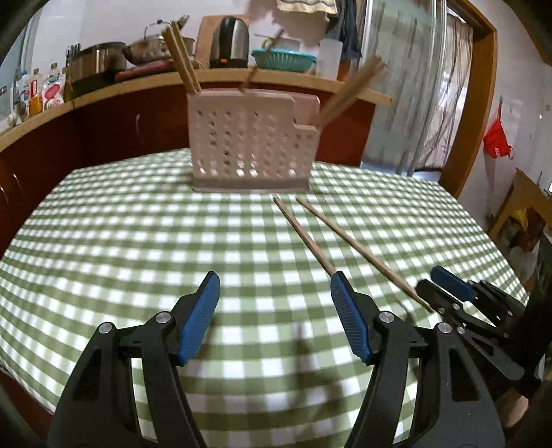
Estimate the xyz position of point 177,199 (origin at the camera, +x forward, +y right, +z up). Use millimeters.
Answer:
(282, -141, 33)

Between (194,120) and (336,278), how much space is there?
0.245 metres

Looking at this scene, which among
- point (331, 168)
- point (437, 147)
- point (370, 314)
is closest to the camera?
point (370, 314)

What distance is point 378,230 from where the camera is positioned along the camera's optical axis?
0.277 meters

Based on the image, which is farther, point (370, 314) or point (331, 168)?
point (331, 168)

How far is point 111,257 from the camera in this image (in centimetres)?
18.4

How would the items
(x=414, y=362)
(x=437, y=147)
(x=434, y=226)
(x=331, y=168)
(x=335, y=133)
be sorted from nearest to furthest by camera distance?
(x=414, y=362), (x=434, y=226), (x=331, y=168), (x=335, y=133), (x=437, y=147)

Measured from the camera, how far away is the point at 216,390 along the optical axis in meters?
0.112

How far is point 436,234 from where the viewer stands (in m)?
0.285

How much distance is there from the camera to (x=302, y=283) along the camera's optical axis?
7.79 inches

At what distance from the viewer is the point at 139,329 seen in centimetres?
6.3

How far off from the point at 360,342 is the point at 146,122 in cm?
74.5

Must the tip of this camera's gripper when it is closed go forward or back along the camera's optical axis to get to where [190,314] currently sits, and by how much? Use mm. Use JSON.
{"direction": "back", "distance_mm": 55}

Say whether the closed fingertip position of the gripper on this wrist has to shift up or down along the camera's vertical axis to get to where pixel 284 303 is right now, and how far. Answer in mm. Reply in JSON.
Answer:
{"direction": "down", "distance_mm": 36}

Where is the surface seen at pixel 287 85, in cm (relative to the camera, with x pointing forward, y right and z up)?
(51.4, 3.2, 38.7)

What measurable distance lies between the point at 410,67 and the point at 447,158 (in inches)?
40.76

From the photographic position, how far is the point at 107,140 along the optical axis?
539 millimetres

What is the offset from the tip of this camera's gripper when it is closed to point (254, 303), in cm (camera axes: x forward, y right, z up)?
(4.4, -1.9, -3.5)

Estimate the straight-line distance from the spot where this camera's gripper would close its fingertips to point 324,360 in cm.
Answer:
8.3

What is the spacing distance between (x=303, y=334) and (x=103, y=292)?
192mm

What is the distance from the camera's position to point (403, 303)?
183 mm

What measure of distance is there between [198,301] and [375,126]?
65.69 inches

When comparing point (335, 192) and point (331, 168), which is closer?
point (335, 192)

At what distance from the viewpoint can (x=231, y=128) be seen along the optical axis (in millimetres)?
246

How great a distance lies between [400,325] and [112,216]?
33.0 centimetres

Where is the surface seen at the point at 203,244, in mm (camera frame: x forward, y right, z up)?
(222, -79, -24)

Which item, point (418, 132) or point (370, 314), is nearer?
point (370, 314)
